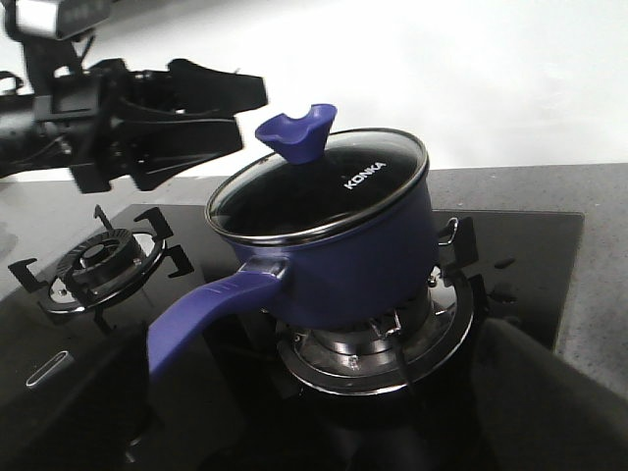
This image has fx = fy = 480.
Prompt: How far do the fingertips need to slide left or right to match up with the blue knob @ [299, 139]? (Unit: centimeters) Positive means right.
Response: -1.3

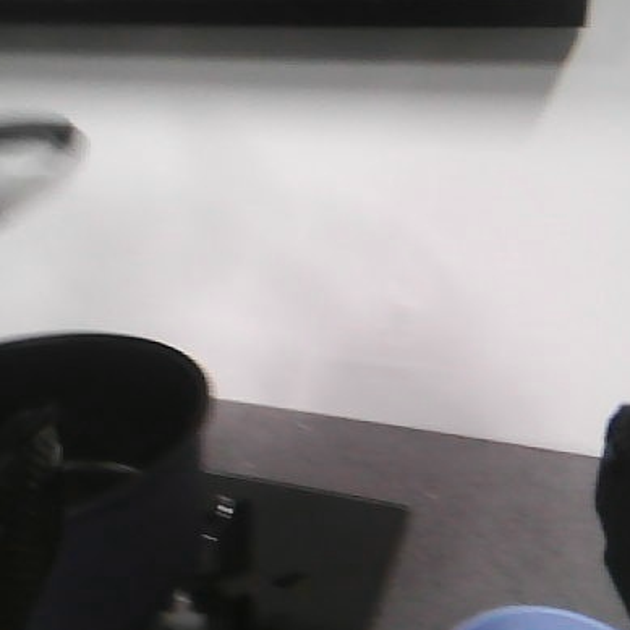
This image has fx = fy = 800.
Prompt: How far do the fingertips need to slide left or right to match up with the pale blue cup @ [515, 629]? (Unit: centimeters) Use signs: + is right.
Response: 6.8

